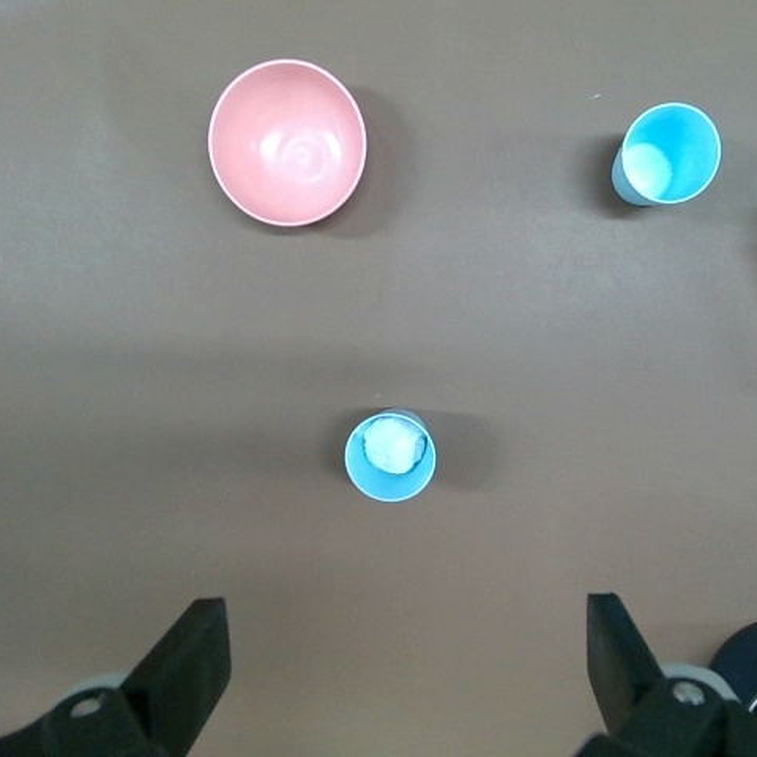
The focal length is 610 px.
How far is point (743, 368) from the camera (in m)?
0.570
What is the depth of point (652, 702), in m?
0.103
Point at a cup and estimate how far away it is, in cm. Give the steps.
Location: (669, 156)
Opposite edges: (666, 103), (666, 204)
Apparent span = 204 − 103 = 101 px
Real span ≈ 8.4 cm
Distance = focal length × real span ÷ apparent span = 610 × 8.4 ÷ 101 = 50.7 cm
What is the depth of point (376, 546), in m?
0.609
